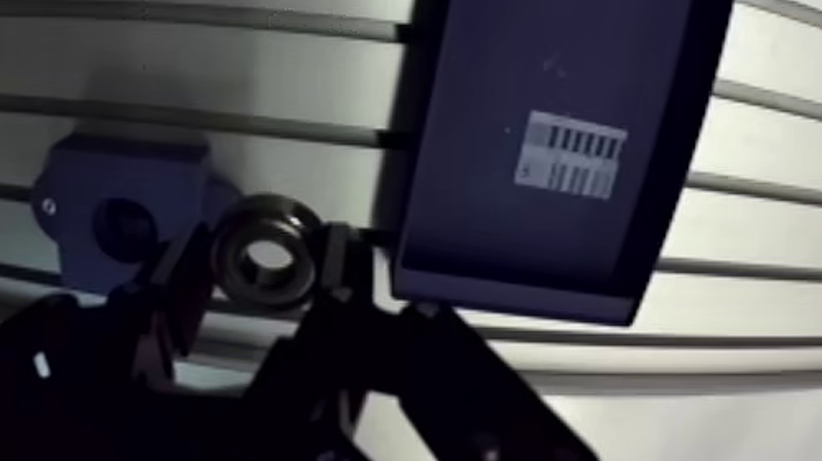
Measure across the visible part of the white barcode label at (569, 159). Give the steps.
True size ≈ 3.5 cm
Endpoints: (563, 192), (578, 121)
Size in pixels = √((578 − 563)² + (192 − 121)²) = 73 px
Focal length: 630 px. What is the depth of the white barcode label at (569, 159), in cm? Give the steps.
Depth = focal length × true size / size in pixels = 630 × 3.5 / 73 = 30.2 cm
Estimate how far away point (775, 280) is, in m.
0.324
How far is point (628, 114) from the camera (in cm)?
28.1
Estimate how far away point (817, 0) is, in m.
0.264
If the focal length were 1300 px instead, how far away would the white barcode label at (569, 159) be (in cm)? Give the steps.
Depth = focal length × true size / size in pixels = 1300 × 3.5 / 73 = 62.3 cm
